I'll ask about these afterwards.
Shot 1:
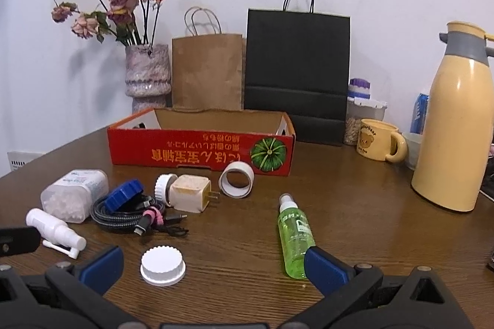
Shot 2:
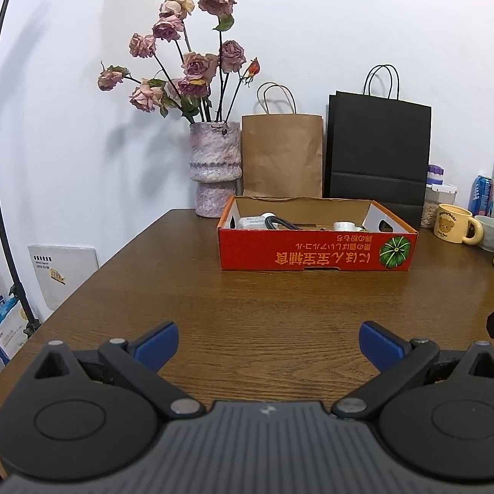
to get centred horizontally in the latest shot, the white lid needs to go left.
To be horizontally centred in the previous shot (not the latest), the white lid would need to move right.
